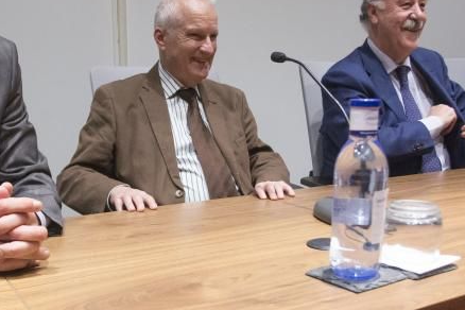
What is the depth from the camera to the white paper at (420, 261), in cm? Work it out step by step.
Edge pixels: (381, 249), (456, 264)
Actual size parallel to the image plane ≈ 12.2 cm
Size in pixels = √((456 - 381)² + (264 - 249)²) = 76 px
Focal length ≈ 590 px
Distance from the camera = focal length · actual size / size in pixels = 590 · 12.2 / 76 = 94.7 cm
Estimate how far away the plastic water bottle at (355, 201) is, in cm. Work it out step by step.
Edge pixels: (364, 98), (357, 283)
Actual size parallel to the image plane ≈ 26.7 cm
Size in pixels = √((364 - 357)² + (283 - 98)²) = 185 px
Distance from the camera = focal length · actual size / size in pixels = 590 · 26.7 / 185 = 85.2 cm
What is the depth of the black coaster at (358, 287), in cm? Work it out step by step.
Edge pixels: (306, 275), (407, 276)
Actual size parallel to the image plane ≈ 14.7 cm
Size in pixels = √((407 - 306)² + (276 - 275)²) = 101 px
Distance from the camera = focal length · actual size / size in pixels = 590 · 14.7 / 101 = 85.9 cm
